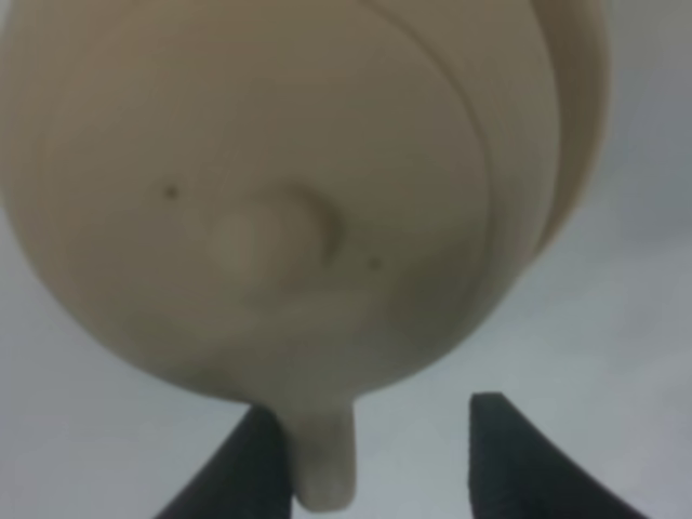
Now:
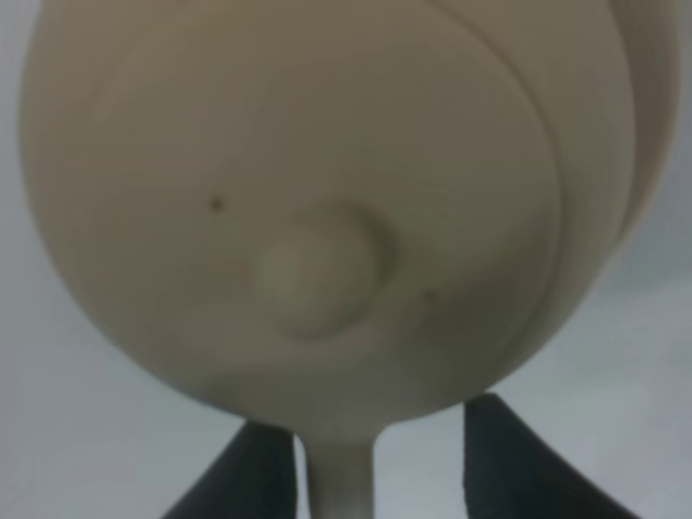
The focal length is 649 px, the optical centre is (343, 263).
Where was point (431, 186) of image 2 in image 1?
[371, 170]
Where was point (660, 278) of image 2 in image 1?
[613, 249]
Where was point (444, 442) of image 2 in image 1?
[423, 422]
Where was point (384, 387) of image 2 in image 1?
[343, 362]
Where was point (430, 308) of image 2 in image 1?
[380, 284]
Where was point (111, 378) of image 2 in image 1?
[98, 382]
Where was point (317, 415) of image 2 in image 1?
[283, 393]
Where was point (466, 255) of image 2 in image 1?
[409, 233]
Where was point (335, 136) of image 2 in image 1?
[277, 129]
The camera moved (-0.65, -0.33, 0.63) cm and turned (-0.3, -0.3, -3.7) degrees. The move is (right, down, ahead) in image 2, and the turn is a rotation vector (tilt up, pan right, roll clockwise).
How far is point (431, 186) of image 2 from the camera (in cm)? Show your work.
Match in image 1: (371, 170)
Lens distortion: small
With the camera's turn undone = (371, 170) rotated by (0.3, 0.3, 3.7) degrees = (380, 169)
Parallax in x = 380 - 431 = -51 px
Pixels from centre = 380 - 343 = 37 px
Depth = (focal length * move right - pixels from centre * move ahead) / parallax = (649 * (-0.65) - 37 * 0.63) / (-51) = (-421.85 - 23.31) / (-51) = -445.16 / (-51) = 8.7 cm
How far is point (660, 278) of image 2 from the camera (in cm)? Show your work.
Match in image 1: (613, 249)
Lens distortion: small
With the camera's turn undone = (613, 249) rotated by (0.3, 0.3, 3.7) degrees = (617, 263)
Parallax in x = 617 - 660 = -43 px
Pixels from centre = 617 - 343 = 274 px
Depth = (focal length * move right - pixels from centre * move ahead) / parallax = (649 * (-0.65) - 274 * 0.63) / (-43) = (-421.85 - 172.62) / (-43) = -594.47 / (-43) = 13.8 cm
